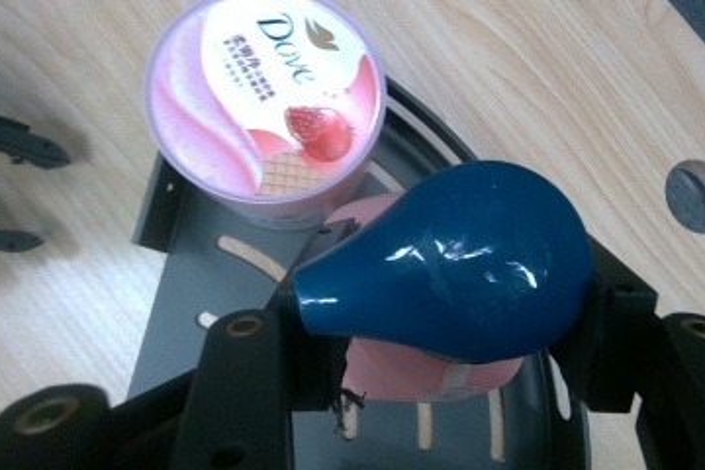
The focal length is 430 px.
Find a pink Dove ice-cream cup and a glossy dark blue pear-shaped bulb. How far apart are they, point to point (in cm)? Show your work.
Pink Dove ice-cream cup: pixel (267, 83), depth: about 17.1 cm
Glossy dark blue pear-shaped bulb: pixel (457, 279), depth: about 7.2 cm
Offset in the image plane: about 9.4 cm
Depth offset = 17.1 - 7.2 = 9.9 cm
Distance = sqrt(offset in the image plane^2 + depth offset^2) = sqrt(9.4^2 + 9.9^2) = 13.7 cm
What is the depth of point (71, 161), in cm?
21.0
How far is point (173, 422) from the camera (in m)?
0.07
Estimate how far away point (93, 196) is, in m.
0.22
